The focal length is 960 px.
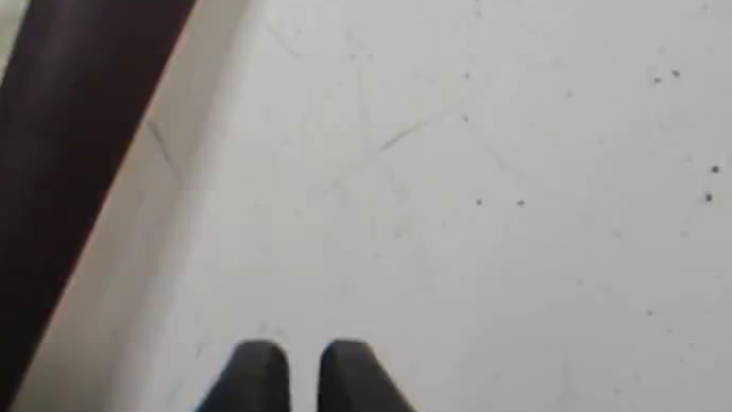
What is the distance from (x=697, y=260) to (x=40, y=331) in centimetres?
10.1

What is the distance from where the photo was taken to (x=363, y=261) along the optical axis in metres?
0.147

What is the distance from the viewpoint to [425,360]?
0.145 meters

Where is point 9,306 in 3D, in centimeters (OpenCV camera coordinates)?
(-5.7, 1.6, 14.9)

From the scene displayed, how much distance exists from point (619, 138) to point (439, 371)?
43 millimetres

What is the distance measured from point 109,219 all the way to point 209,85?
1.08 inches

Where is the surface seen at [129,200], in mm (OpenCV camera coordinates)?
(-39, -1, 154)

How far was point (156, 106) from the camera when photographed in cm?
15.3

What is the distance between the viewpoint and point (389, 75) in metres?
0.146

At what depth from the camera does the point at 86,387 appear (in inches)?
6.08

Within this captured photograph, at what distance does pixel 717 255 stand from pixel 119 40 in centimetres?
9.3

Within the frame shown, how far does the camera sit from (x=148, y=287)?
15.3cm

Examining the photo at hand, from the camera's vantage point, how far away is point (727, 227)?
0.137m

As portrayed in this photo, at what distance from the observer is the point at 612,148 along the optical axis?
5.50 inches

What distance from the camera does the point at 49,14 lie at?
0.482 feet

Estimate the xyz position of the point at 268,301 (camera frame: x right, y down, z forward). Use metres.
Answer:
(-0.015, 0.015, 0.149)

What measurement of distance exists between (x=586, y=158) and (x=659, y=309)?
0.023 metres
